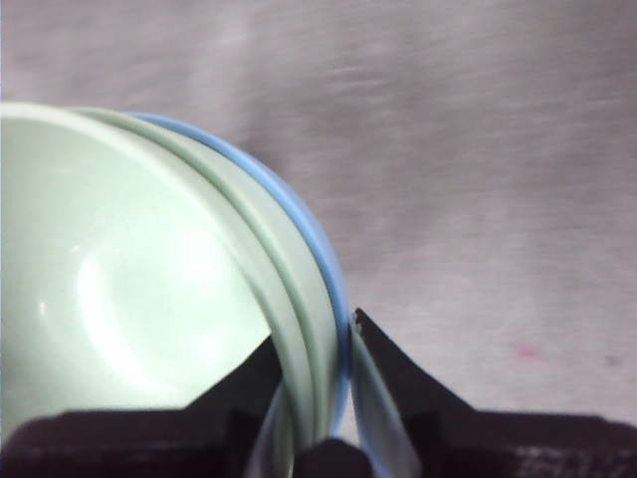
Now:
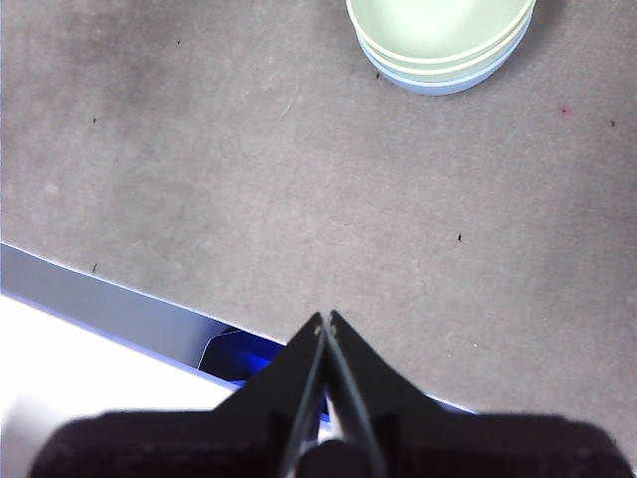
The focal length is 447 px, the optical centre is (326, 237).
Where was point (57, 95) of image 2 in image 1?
out of view
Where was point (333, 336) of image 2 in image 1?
on the gripper
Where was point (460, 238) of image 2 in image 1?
out of view
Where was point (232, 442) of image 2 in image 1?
on the gripper
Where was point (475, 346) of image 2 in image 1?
out of view
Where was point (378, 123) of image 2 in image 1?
hidden
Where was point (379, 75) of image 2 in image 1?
hidden
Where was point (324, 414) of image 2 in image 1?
moved
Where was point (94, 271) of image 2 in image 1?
out of view
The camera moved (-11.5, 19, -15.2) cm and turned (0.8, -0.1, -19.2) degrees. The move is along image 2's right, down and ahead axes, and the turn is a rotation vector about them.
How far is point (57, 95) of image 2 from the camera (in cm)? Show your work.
Match in image 1: out of view, so can't triangulate
Estimated depth: about 49.4 cm
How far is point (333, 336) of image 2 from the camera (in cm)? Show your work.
Match in image 1: it moves with the camera, so can't triangulate
Estimated depth: about 11.2 cm
